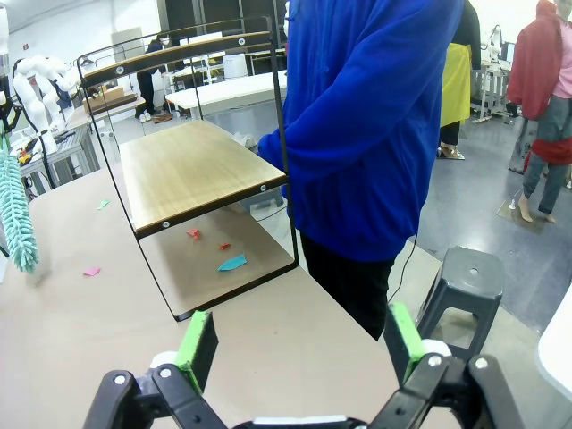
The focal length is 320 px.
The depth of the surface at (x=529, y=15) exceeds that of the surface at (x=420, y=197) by 2.2 meters.
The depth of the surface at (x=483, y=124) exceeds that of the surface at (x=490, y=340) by 2.3 meters.
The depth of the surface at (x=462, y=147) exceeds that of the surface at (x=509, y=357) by 1.8 meters.
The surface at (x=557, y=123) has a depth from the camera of 1.3 meters.
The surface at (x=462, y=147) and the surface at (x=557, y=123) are 1.5 meters apart.
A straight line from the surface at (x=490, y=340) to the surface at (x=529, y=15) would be 4.4 meters long.
